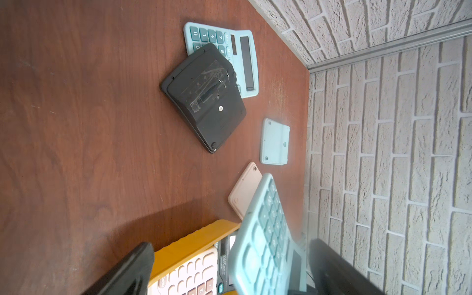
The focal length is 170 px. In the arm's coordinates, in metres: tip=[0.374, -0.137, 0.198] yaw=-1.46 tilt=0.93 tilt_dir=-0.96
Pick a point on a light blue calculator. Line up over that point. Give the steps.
Light blue calculator: at (233, 42)
Going straight down, the gripper lands at: (123, 186)
Gap right in the picture ≈ 0.188 m
Gap up in the picture ≈ 0.234 m
Picture right, in the arm's axes = (cos(yaw), sin(yaw)) = (cos(-1.46), sin(-1.46)) = (0.111, -0.994)
Picture up, in the arm's axes = (-sin(yaw), cos(yaw)) = (0.994, 0.111)
Move = gap right × picture right + gap up × picture up = 0.188 × (0.111, -0.994) + 0.234 × (0.994, 0.111) = (0.253, -0.161) m
Goal = tip + move = (0.374, -0.137) + (0.253, -0.161) = (0.627, -0.298) m
Length of the move = √(0.253² + (-0.161)²) = 0.300 m
Already lined up (within 0.02 m)? 0.300 ≥ 0.02, so no
